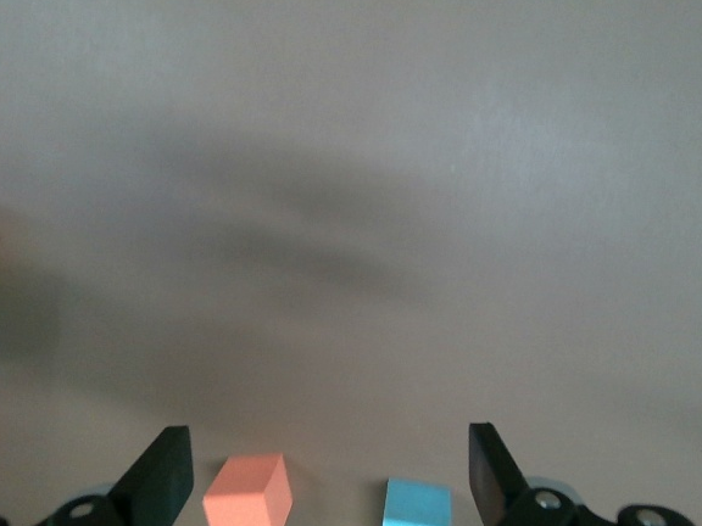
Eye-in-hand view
The front-to-back separation from pixel (x=608, y=28) back to pixel (x=288, y=473) is 129 mm.
The image puts pixel (x=514, y=421) at a depth of 436 mm.
The camera is separated from pixel (x=391, y=525) by 416 mm.
Between pixel (x=51, y=240) and pixel (x=567, y=207), the one lying at greater depth is pixel (x=51, y=240).
